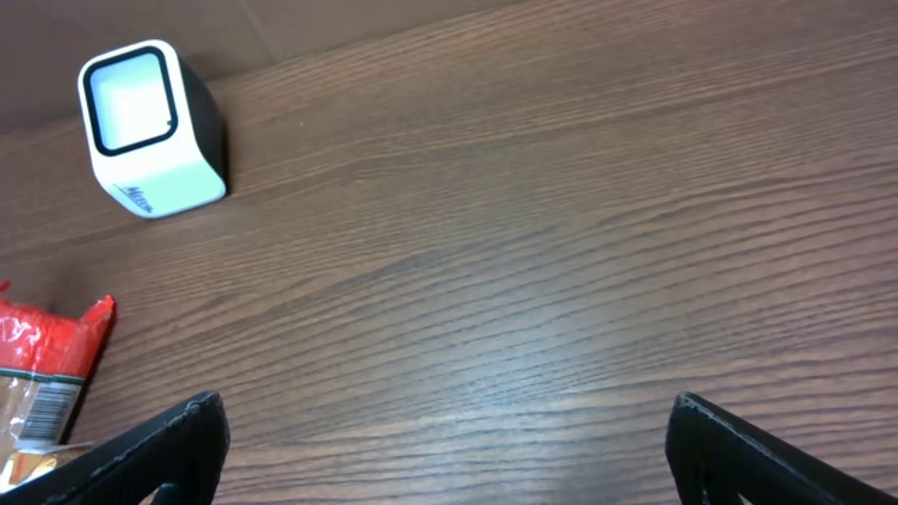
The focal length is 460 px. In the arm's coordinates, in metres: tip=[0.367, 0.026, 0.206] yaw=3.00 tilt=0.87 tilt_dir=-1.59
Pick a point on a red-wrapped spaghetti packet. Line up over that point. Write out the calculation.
Red-wrapped spaghetti packet: pixel (48, 342)
Going straight down, the gripper lands at: (495, 445)
Gap right in the picture ≈ -0.325 m
Gap up in the picture ≈ 0.069 m
Picture right, in the arm's axes = (cos(yaw), sin(yaw)) = (cos(3.00), sin(3.00)) = (-0.990, 0.141)
Picture up, in the arm's axes = (-sin(yaw), cos(yaw)) = (-0.141, -0.990)
Move = gap right * picture right + gap up * picture up = -0.325 * (-0.990, 0.141) + 0.069 * (-0.141, -0.990) = (0.312, -0.114) m
Target = tip + move = (0.367, 0.026) + (0.312, -0.114) = (0.679, -0.088) m
Length of the move = sqrt(0.312^2 + (-0.114)^2) = 0.332 m
Lined up already (within 0.02 m)? 0.332 >= 0.02, so no
